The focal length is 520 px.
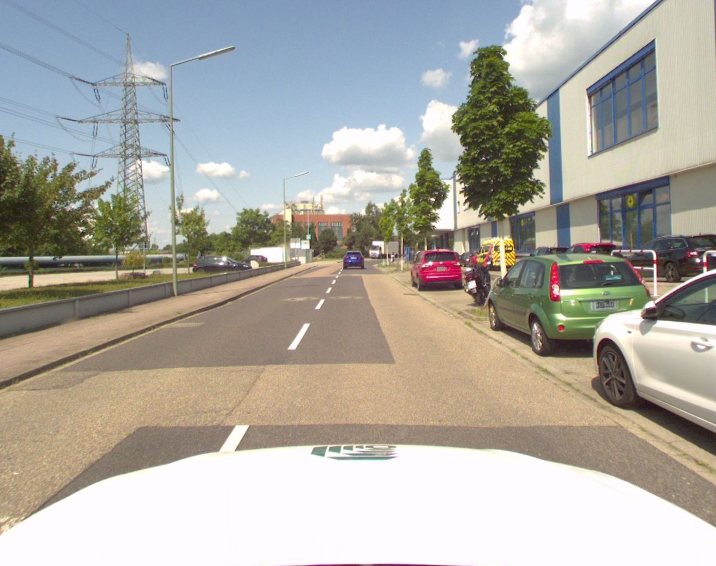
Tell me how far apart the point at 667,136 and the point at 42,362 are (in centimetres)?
2099

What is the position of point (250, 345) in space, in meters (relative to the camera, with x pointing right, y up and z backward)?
(-1.83, -1.03, -8.86)

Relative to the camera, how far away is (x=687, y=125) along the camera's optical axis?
18100mm

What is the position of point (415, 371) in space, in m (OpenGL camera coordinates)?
(0.73, -1.11, -6.84)

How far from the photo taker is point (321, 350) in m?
8.29

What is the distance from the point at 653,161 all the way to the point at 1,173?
21.6m

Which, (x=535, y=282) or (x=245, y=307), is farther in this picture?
(x=245, y=307)

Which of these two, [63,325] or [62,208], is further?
[62,208]

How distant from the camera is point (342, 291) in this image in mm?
21913

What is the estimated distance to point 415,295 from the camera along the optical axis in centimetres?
2070

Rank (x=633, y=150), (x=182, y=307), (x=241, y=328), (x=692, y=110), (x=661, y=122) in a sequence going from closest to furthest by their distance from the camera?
(x=241, y=328), (x=182, y=307), (x=692, y=110), (x=661, y=122), (x=633, y=150)

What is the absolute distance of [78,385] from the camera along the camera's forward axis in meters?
6.53

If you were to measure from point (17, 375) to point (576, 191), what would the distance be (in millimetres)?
26987

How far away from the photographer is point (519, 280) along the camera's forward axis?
8.80 m

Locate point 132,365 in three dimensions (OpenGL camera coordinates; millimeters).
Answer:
(-3252, -1166, -7501)

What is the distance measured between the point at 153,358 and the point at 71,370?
1.12 m

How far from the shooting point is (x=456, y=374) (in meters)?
6.72

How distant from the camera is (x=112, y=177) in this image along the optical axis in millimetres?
16452

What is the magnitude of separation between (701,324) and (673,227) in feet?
60.7

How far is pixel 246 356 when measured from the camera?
7957mm

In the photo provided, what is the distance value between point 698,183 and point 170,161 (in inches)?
736

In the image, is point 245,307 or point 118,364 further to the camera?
point 245,307

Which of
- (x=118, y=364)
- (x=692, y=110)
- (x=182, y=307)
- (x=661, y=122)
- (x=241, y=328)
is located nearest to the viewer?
(x=118, y=364)
